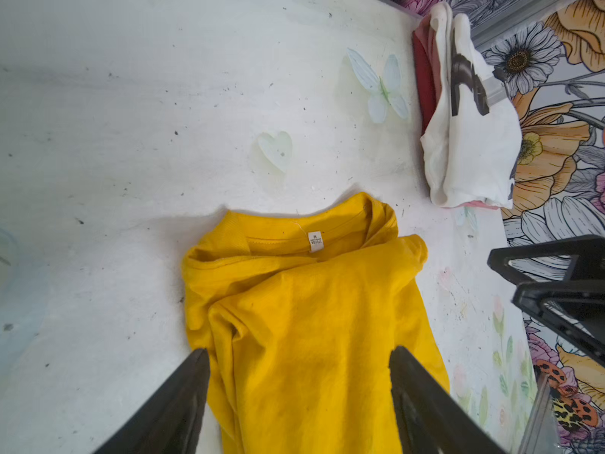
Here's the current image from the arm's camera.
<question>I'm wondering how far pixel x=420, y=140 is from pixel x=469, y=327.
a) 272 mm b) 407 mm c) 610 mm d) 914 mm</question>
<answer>a) 272 mm</answer>
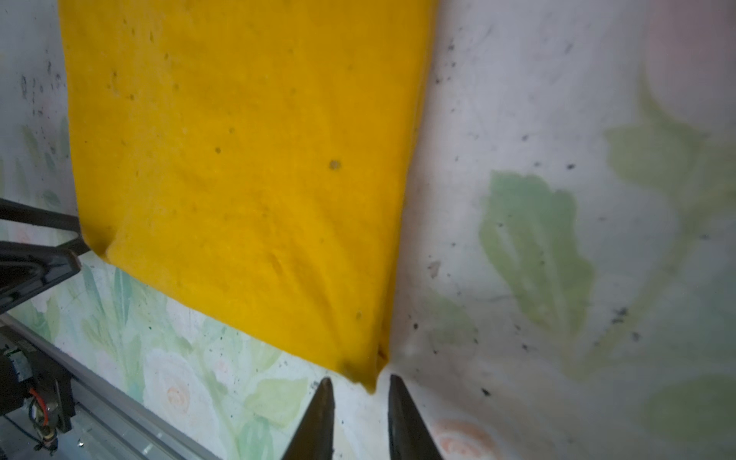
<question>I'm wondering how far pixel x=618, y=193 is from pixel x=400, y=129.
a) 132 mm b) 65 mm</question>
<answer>b) 65 mm</answer>
